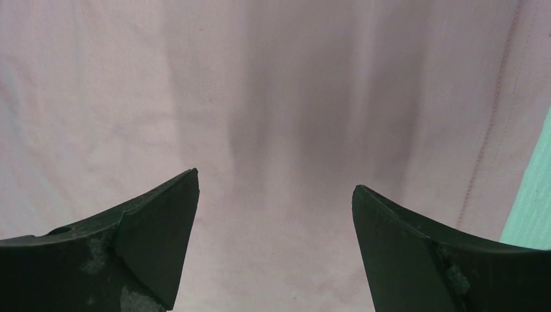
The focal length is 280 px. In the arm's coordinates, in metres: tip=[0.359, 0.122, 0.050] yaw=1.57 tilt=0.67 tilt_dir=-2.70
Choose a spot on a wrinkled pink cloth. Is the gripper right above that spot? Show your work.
Wrinkled pink cloth: pixel (310, 97)
Going straight down, the gripper lands at: (290, 168)
Offset right in the image ≈ 0.013 m
Offset up in the image ≈ 0.045 m
Image right, in the arm's axes = (cos(yaw), sin(yaw)) = (cos(1.57), sin(1.57)) = (0.001, 1.000)
Image up, in the arm's axes = (-sin(yaw), cos(yaw)) = (-1.000, 0.001)
Move = offset right × image right + offset up × image up = 0.013 × (0.001, 1.000) + 0.045 × (-1.000, 0.001) = (-0.045, 0.013) m
New position = tip + move = (0.359, 0.122) + (-0.045, 0.013) = (0.314, 0.135) m
Distance to move = √((-0.045)² + 0.013²) = 0.047 m
Lined up (within 0.02 m)? 0.047 ≥ 0.02, so no
